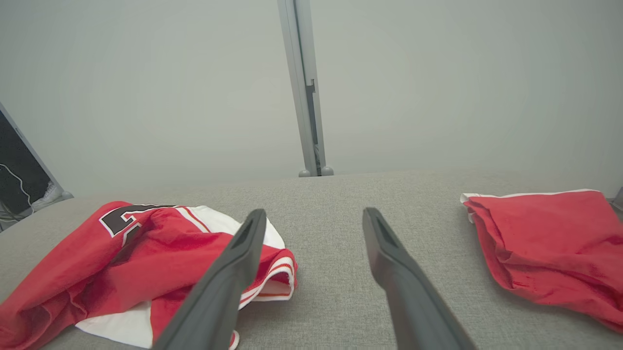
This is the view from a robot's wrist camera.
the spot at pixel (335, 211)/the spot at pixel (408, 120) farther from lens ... The spot at pixel (408, 120).
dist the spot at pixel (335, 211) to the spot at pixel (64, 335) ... 334 mm.
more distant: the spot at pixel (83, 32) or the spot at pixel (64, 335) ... The spot at pixel (83, 32).
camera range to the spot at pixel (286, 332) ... 208 mm.
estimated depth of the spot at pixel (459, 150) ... 692 mm.
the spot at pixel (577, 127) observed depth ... 617 mm.
